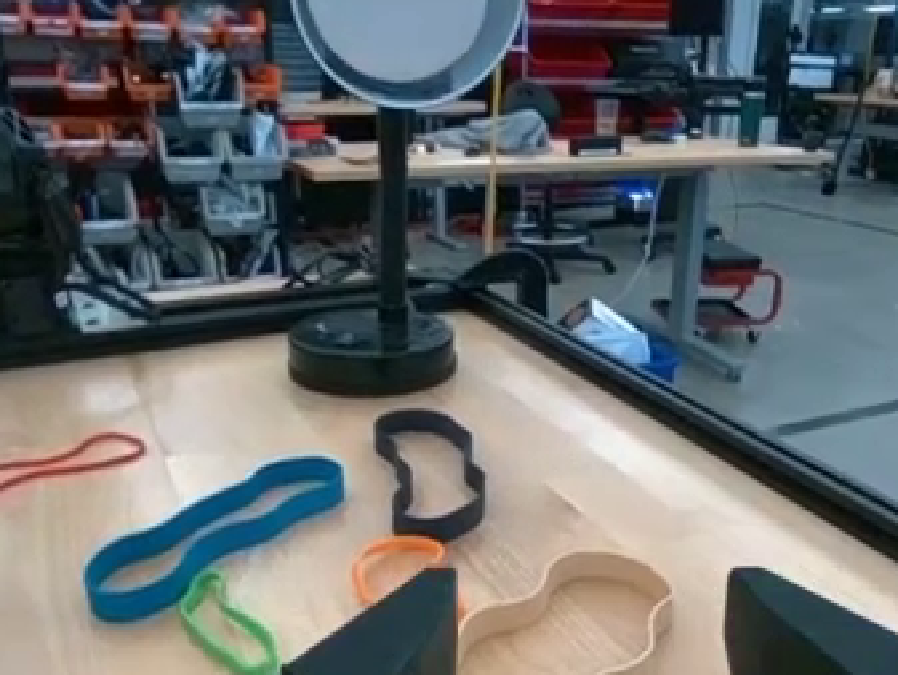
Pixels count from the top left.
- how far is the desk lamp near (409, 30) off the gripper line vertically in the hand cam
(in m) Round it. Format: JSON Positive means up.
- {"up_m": 0.10}
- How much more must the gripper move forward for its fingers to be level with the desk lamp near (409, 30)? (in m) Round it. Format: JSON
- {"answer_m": 0.42}
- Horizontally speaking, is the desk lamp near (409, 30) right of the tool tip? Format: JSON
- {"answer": false}
